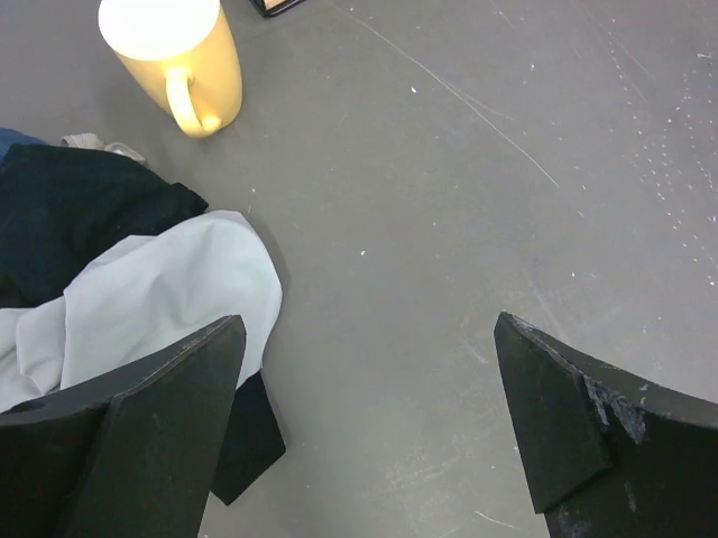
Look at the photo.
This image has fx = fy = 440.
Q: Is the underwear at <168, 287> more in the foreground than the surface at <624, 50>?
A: yes
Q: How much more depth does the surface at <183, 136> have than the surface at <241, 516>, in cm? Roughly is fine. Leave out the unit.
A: 8
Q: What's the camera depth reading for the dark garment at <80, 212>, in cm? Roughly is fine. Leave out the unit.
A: 28
